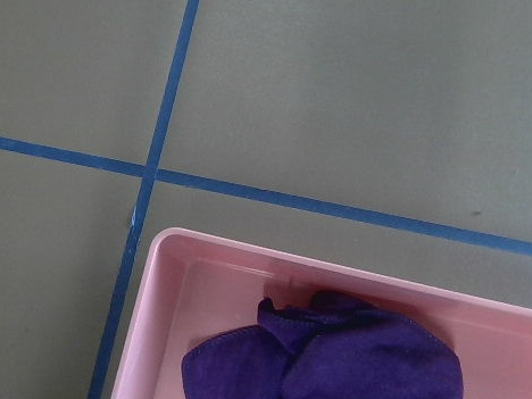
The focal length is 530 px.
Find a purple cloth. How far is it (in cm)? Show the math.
Location: (338, 380)
Endpoints: (183, 377), (460, 377)
Apparent span = 460 - 183 = 277 px
True span ~ 19.1 cm
Depth = focal length * true span / apparent span = 530 * 19.1 / 277 = 36.5 cm
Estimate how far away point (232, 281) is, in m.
0.40
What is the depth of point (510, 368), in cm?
38.5
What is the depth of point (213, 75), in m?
0.44
